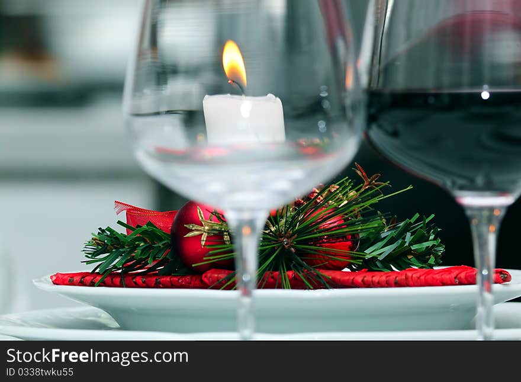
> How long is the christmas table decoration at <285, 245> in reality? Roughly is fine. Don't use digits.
twenty-two centimetres
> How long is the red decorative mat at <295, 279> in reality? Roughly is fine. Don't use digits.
twenty-one centimetres
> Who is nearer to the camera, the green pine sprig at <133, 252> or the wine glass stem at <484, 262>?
the wine glass stem
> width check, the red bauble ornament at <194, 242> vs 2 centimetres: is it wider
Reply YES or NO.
YES
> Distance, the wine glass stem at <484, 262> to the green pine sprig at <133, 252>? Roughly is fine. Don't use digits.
nineteen centimetres
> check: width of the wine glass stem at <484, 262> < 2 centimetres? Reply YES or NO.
YES
